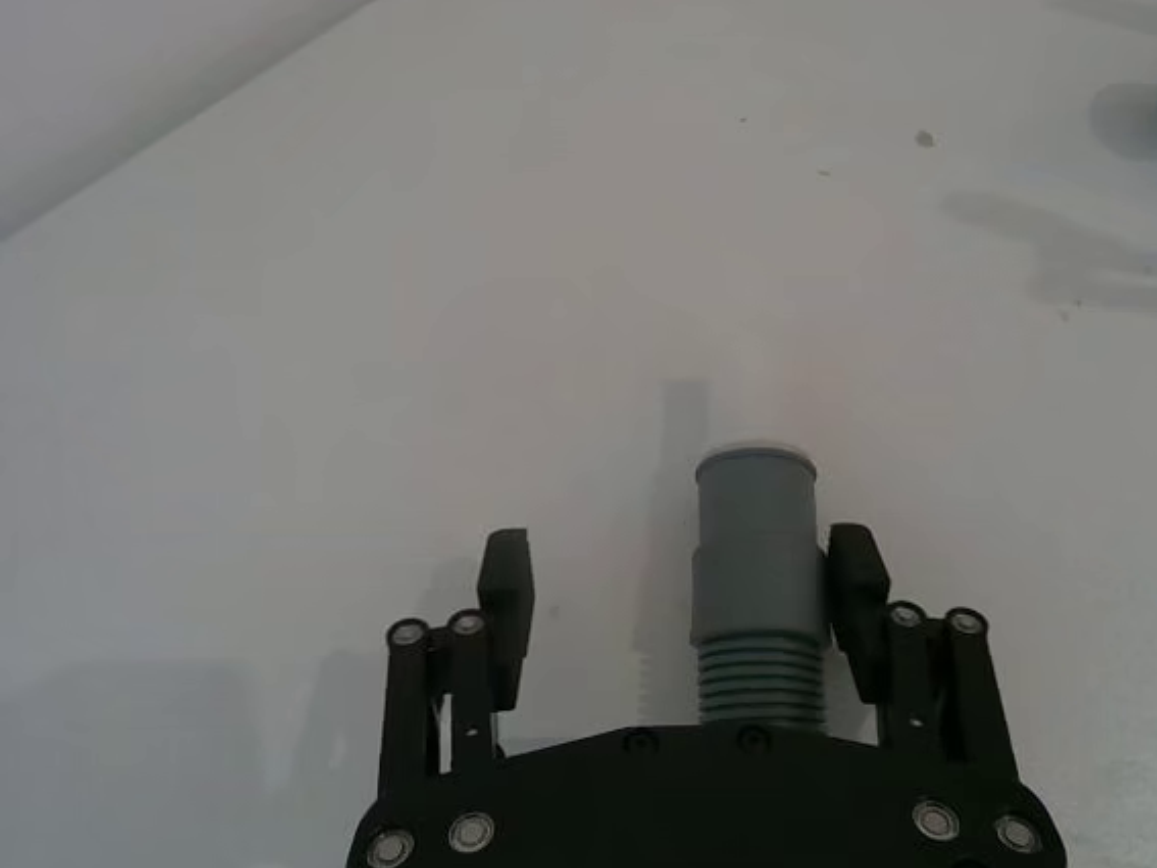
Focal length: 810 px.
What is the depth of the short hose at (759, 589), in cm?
15.5
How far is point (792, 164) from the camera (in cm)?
22.1
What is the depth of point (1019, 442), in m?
0.185
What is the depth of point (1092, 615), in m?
0.166
